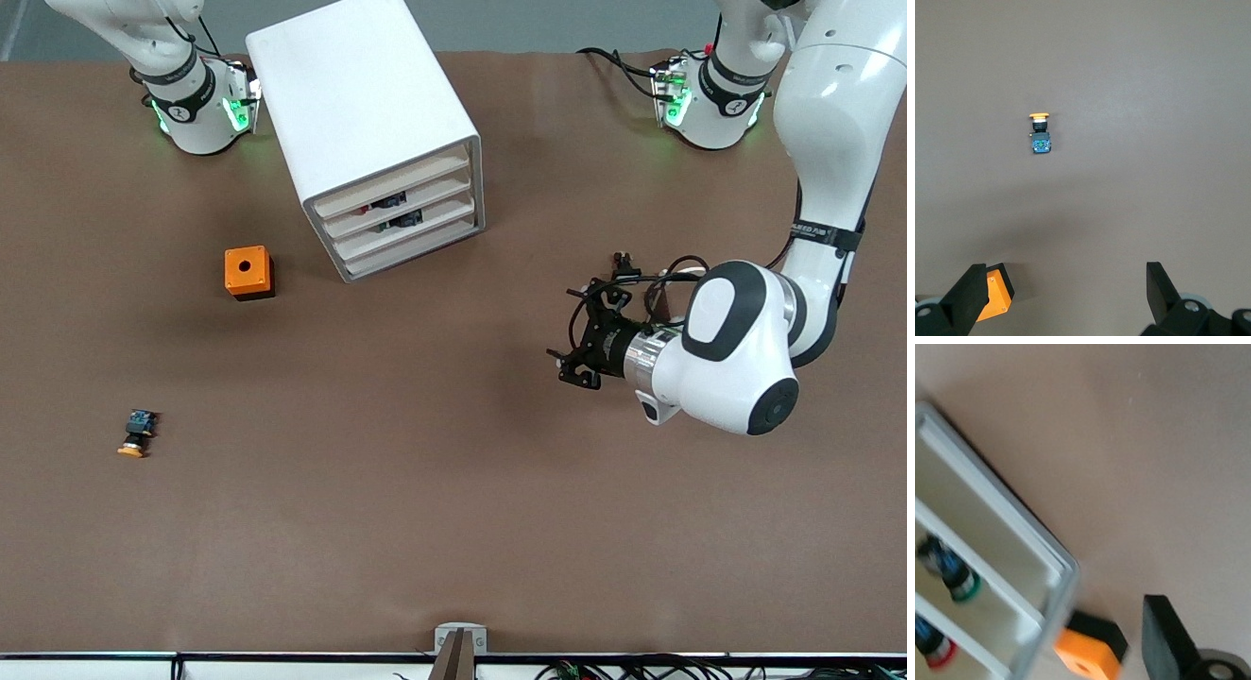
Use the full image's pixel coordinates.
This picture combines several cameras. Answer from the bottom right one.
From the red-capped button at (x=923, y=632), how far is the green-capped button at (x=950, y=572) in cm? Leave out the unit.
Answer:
6.3
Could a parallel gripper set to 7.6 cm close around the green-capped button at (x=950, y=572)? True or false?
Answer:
True
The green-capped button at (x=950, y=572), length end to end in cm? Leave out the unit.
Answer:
8.5
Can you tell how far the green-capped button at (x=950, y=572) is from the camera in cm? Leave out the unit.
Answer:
47.7
